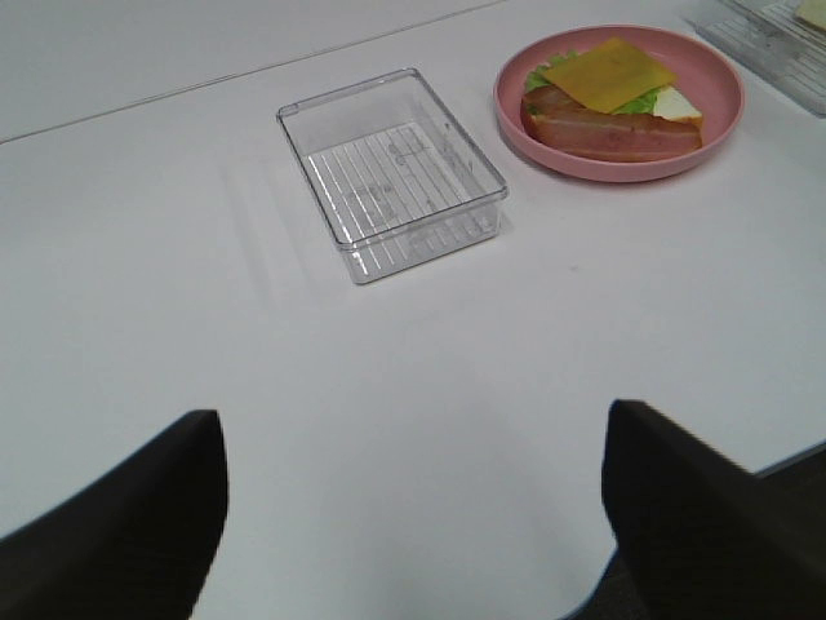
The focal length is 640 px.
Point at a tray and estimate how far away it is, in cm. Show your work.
Location: (391, 193)
Opposite edges: (319, 204), (466, 135)
Apparent span = sqrt((466 - 319)**2 + (204 - 135)**2) = 162 px
Physical span ~ 13.7 cm
Distance from the camera = focal length * physical span / apparent span = 640 * 13.7 / 162 = 54.1 cm
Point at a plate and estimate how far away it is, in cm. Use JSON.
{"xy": [723, 78], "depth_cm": 56.0}
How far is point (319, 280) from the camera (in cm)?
48.4
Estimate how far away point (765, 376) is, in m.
0.40
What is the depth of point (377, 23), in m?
0.73
